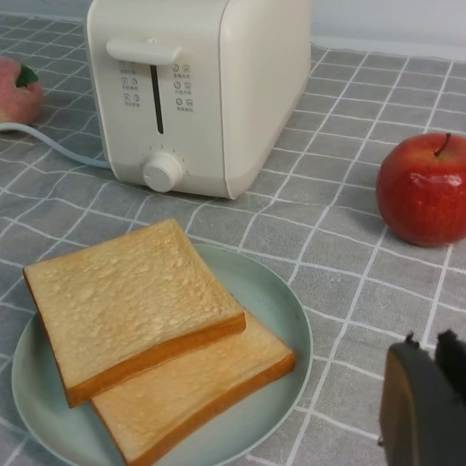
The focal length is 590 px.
### Suppose a toy car drives from the plate located at (68, 429) straight to the photo's left side. Does it have to cross the middle of the photo?
No

### The plate located at (68, 429) lands on which side, right or left, if the image is flipped side-to-side?
Right

